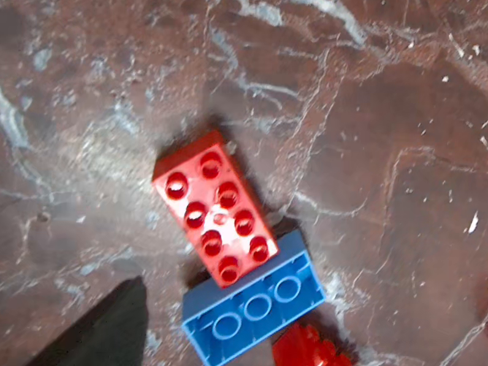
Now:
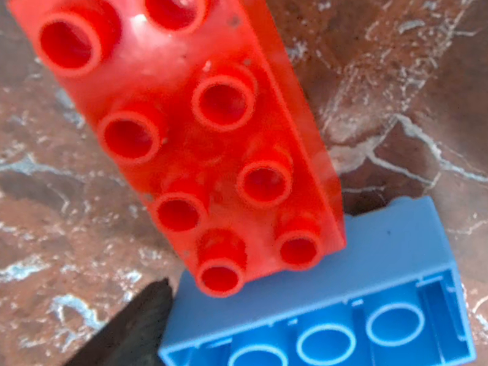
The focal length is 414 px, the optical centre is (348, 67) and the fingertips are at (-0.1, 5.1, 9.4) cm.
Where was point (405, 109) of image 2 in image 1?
[297, 189]
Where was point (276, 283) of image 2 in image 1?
[245, 276]
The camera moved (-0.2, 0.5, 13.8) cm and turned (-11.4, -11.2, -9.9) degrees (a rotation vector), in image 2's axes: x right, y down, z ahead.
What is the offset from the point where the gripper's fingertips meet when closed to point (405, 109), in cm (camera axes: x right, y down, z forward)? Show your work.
Same point in image 1: (297, 189)
Lens distortion: small, but non-square pixels can throw off triangulation
Depth: about 9.6 cm
Right of the camera = (x - centre x) * depth / focal length = (405 - 348) * 9.6 / 414 = 1.3 cm
Down from the camera = (y - centre y) * depth / focal length = (109 - 67) * 9.6 / 414 = 1.0 cm
Offset = (right, down, depth) - fingertips = (1.3, 1.0, 9.6) - (-0.1, 5.1, 9.4) = (1.4, -4.1, 0.2) cm
Between the fingers? no
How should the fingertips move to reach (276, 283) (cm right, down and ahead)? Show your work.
Same point in image 1: (245, 276)
Lens distortion: small, but non-square pixels can throw off triangulation
Depth: about 8.4 cm
Right of the camera: about -1.5 cm
Down from the camera: about 4.1 cm
Offset = (right, down, depth) - fingertips = (-1.5, 4.1, 8.4) - (-0.1, 5.1, 9.4) = (-1.4, -1.0, -1.0) cm
Between the fingers? maybe
